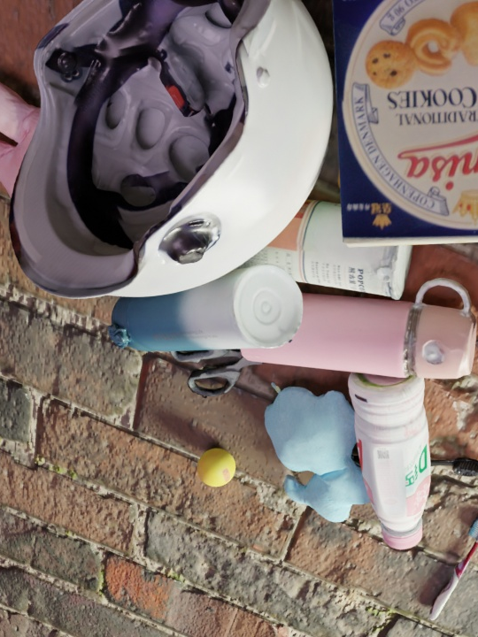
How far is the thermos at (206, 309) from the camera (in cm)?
68.1
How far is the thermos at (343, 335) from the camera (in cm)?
69.5
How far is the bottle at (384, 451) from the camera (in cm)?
76.0
